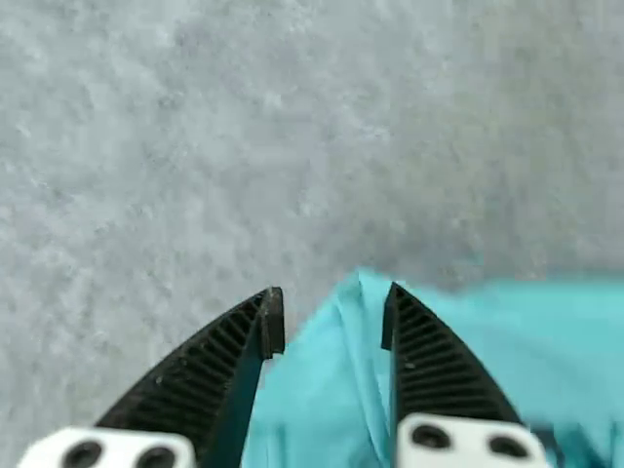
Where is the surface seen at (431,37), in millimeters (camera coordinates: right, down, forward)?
(45, -66, 155)

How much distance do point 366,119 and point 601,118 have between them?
88 millimetres

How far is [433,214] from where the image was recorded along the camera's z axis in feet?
0.55

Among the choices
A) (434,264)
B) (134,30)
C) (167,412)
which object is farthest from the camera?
(434,264)

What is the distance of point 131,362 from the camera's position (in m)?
0.17

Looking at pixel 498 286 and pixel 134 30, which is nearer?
pixel 134 30

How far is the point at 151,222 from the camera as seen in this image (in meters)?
0.16

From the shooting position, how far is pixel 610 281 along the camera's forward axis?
179 millimetres

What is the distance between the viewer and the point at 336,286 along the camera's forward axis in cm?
17.0

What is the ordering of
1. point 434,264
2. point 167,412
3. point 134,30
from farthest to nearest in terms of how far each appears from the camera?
point 434,264, point 134,30, point 167,412

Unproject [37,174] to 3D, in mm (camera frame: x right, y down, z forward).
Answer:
(-91, -19, 154)

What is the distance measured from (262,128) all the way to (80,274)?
0.09 meters

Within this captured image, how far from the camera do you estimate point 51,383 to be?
6.76 inches

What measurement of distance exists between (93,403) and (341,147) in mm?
138

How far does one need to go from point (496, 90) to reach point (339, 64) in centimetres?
5.7

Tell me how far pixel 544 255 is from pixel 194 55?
150 millimetres

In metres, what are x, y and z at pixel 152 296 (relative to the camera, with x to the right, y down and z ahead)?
(-0.055, 0.026, 0.167)

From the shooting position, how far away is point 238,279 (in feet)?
0.55

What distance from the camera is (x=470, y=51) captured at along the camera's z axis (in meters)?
0.16

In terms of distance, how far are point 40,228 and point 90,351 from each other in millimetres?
50

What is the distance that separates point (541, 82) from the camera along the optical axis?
160 millimetres
